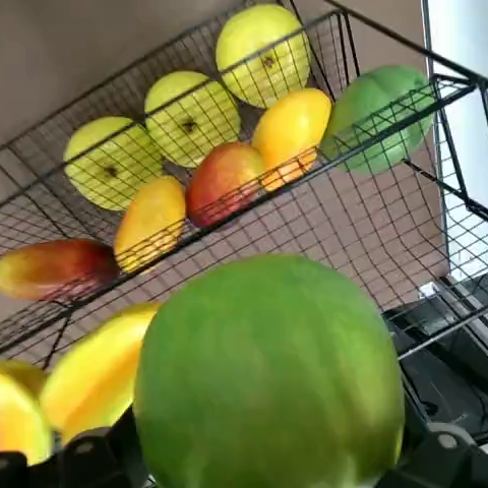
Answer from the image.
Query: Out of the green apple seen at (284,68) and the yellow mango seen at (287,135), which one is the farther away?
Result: The green apple.
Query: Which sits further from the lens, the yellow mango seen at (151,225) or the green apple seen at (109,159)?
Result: The green apple.
